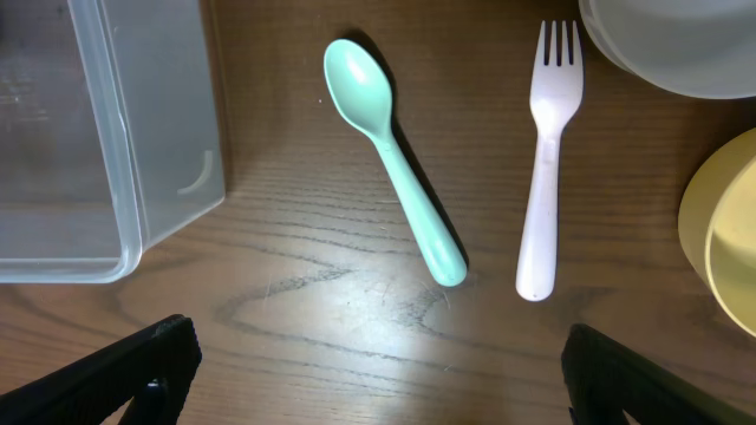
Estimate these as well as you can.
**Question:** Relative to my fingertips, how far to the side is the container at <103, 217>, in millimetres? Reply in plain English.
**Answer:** Lining my fingers up with the container at <103, 217> takes a sideways move of 198mm left.

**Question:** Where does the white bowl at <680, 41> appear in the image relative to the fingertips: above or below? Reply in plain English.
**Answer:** In the image, the white bowl at <680, 41> is above the fingertips.

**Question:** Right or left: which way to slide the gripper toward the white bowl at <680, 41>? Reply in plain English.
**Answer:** Compared with the jaws, the white bowl at <680, 41> is off to the right.

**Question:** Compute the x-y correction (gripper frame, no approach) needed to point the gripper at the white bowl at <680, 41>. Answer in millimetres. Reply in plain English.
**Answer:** To line the gripper up with the white bowl at <680, 41> in its own frame, it should move 153mm right and 69mm up.

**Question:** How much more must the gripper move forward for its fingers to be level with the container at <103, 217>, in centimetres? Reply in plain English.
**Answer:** Measured along the approach axis, the fingertips are short of the container at <103, 217> by 17.6cm.

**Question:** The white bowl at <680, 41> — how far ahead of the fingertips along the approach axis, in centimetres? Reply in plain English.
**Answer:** The white bowl at <680, 41> lies ahead of the gripper tips, along the gripper axis, by 13.8cm.

